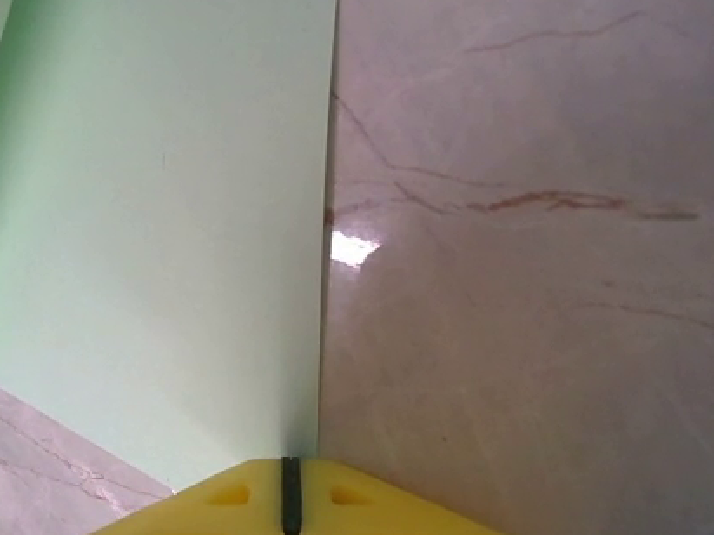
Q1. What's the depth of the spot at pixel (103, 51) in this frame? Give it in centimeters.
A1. Approximately 7.6 centimeters.

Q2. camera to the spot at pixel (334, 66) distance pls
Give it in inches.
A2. Approximately 2.5 inches.

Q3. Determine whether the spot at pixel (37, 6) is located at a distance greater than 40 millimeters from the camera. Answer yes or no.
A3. Yes.

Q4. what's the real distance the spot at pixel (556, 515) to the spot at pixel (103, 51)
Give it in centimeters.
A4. Approximately 7.2 centimeters.

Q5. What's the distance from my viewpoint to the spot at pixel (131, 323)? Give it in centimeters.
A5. Approximately 9.8 centimeters.

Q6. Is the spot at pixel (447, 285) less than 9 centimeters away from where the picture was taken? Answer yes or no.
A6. Yes.

